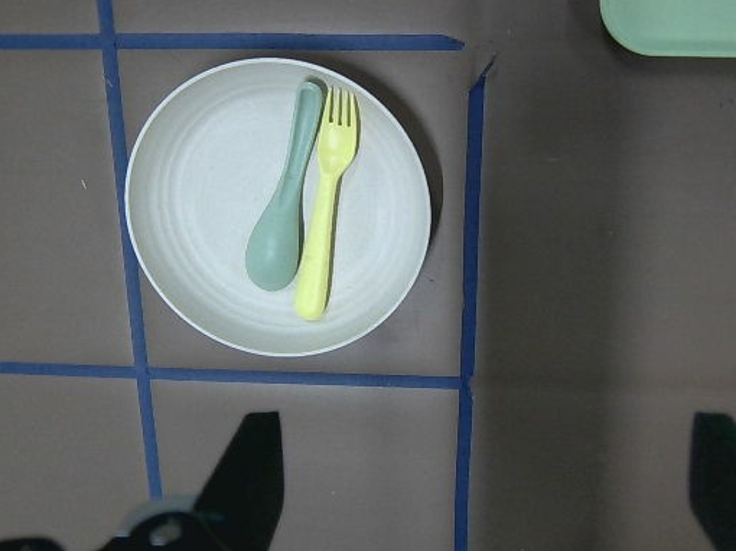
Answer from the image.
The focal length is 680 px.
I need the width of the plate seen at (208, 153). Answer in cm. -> 20.5
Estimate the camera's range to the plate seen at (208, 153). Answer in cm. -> 46.1
